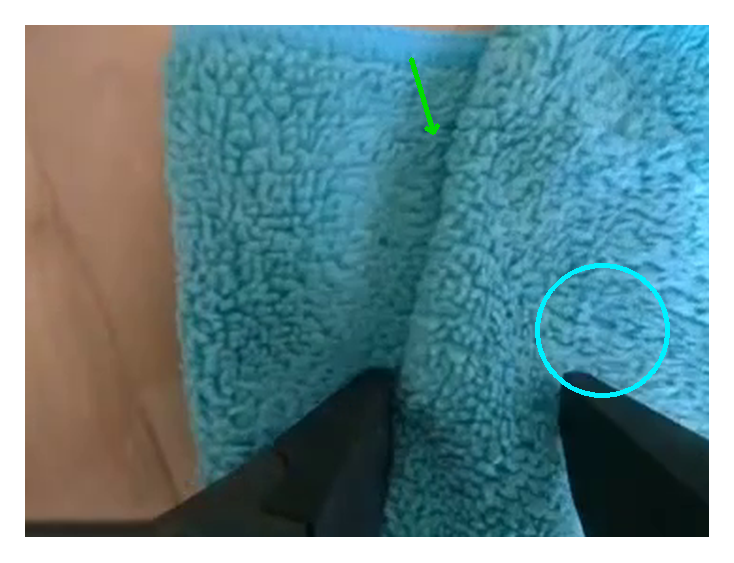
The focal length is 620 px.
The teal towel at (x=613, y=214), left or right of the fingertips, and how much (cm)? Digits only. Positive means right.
2.5

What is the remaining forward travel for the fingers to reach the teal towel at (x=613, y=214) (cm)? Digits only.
1.8

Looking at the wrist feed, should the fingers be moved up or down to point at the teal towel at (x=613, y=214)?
up

